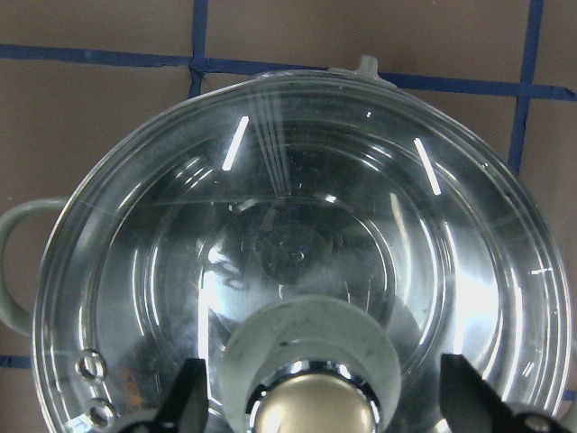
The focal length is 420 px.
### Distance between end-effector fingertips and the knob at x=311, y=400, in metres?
0.033

